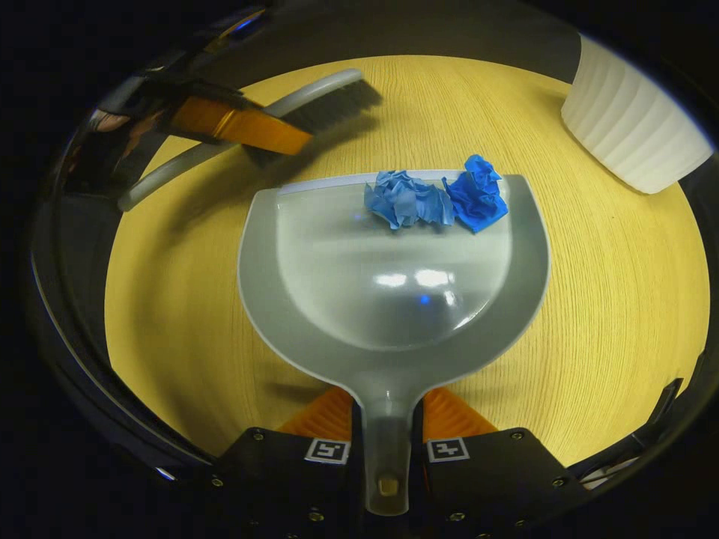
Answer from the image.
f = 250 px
<question>Looking at this photo, is the point at (341, 373) or the point at (275, 397) farther from where the picture was taken?</question>
<answer>point at (275, 397)</answer>
<question>Looking at this photo, is the point at (261, 396) or the point at (222, 263) farther from where the picture was taken?</question>
<answer>point at (222, 263)</answer>
<question>Looking at this photo, is the point at (578, 270) or the point at (535, 156) farther from where the picture was taken?</question>
<answer>point at (535, 156)</answer>
